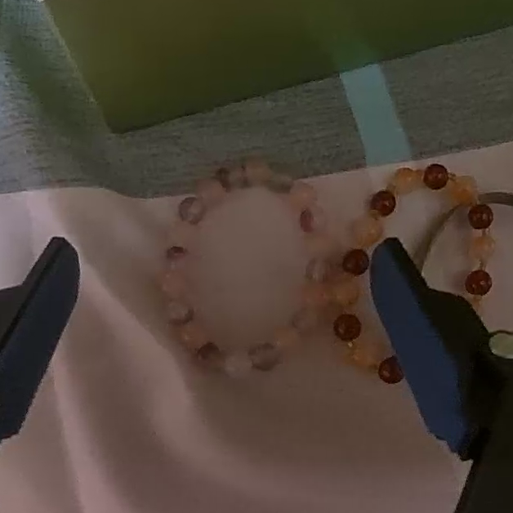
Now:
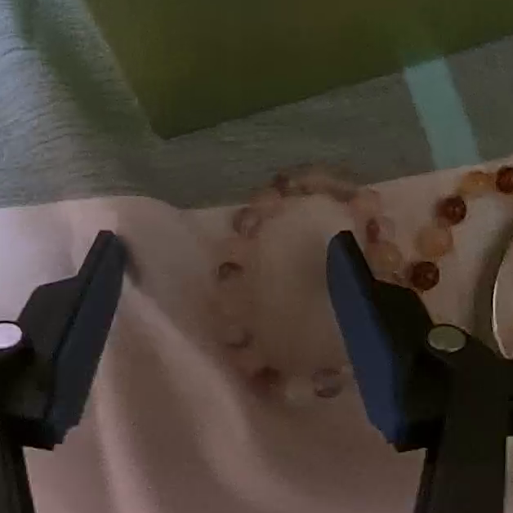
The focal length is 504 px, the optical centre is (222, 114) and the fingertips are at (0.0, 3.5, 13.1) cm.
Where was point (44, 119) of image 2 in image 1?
[6, 116]
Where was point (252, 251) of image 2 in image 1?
[196, 236]
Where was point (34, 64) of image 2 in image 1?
out of view
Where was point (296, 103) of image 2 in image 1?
[240, 103]
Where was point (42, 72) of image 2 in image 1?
[6, 72]
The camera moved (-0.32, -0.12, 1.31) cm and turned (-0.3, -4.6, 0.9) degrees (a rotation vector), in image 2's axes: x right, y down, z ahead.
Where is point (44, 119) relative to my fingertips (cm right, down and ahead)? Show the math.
Match in image 1: (6, 116)
Lens distortion: too large to triangulate
Depth by eye: about 13.9 cm
Right of the camera: about -5.1 cm
Down from the camera: about 0.1 cm
Offset = (right, down, depth) - fingertips = (-5.1, 0.1, 13.9) - (0.0, 3.5, 13.1) = (-5.1, -3.4, 0.8) cm
Between the fingers? no
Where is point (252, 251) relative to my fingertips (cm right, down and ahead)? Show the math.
Match in image 1: (196, 236)
Lens distortion: small
With the camera's turn undone = (196, 236) rotated by (0.3, 4.6, -0.9) degrees = (238, 233)
Disparity in y = 233 - 251 = -18 px
Pixels from centre = 233 - 114 = 119 px
Depth = (focal length * move down - pixels from centre * move ahead) / disparity = (504 * (-0.12) - 119 * 1.31) / (-18) = (-60.48 - 155.89) / (-18) = -216.37 / (-18) = 12.0 cm
Right of the camera = (x - centre x) * depth / focal length = (252 - 222) * 12.0 / 504 = 0.7 cm
Down from the camera = (y - centre y) * depth / focal length = (251 - 114) * 12.0 / 504 = 3.3 cm
Offset = (right, down, depth) - fingertips = (0.7, 3.3, 12.0) - (0.0, 3.5, 13.1) = (0.7, -0.2, -1.1) cm
Between the fingers? yes
